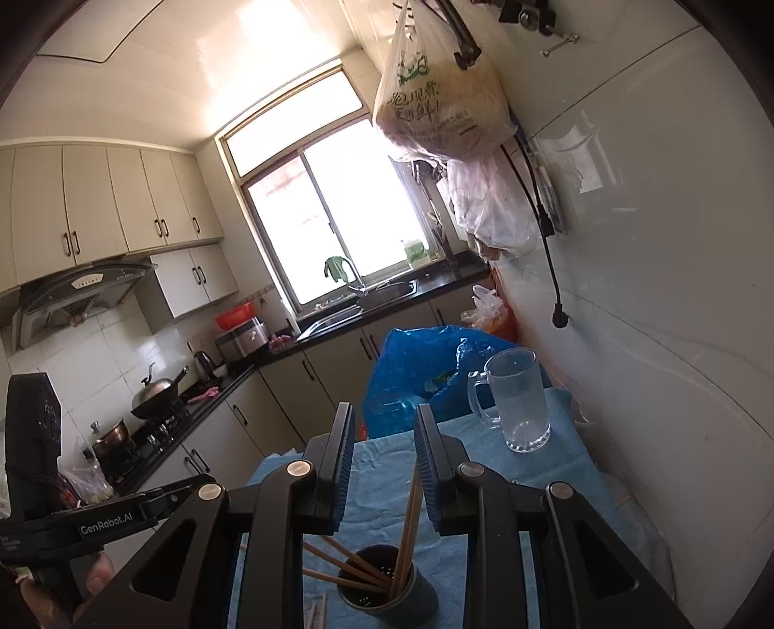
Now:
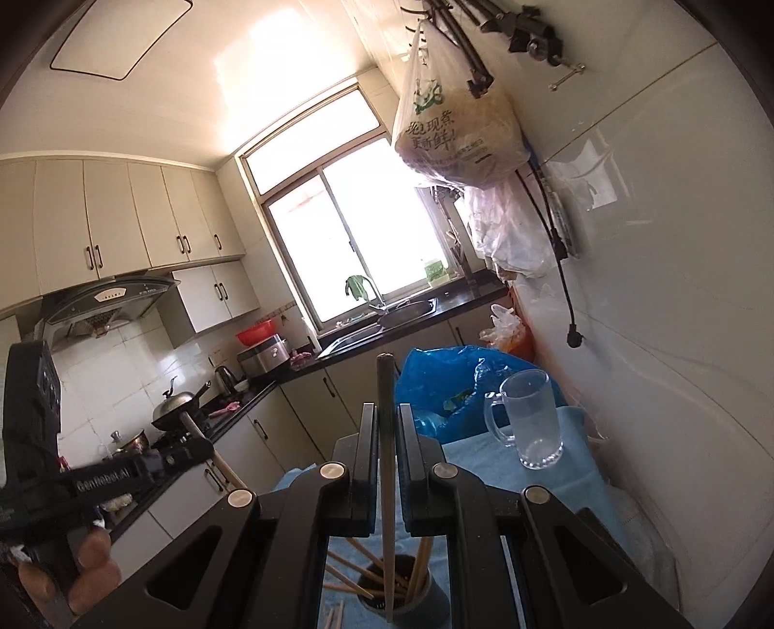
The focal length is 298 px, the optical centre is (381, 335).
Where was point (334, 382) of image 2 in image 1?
[314, 365]
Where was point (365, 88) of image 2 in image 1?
[349, 70]
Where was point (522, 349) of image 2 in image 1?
[505, 330]
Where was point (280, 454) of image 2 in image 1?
[260, 439]
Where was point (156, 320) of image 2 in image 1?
[134, 306]
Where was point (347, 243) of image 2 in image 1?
[327, 224]
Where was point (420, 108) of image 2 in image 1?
[403, 79]
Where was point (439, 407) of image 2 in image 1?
[421, 388]
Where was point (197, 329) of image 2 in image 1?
[175, 314]
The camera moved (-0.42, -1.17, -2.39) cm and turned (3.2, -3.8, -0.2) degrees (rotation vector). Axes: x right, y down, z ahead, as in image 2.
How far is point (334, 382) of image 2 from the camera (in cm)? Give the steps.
Match in image 1: (314, 365)
Lens distortion: small
Without the rotation = (314, 365) rotated by (-3.2, 3.8, 0.2) degrees = (334, 381)
Parallax in y = 381 - 382 = -1 px, too small to triangulate
Depth by eye ~ 167.8 cm
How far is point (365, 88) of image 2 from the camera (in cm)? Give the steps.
Match in image 1: (349, 70)
Lens distortion: too large to triangulate
Depth by eye ~ 163.8 cm
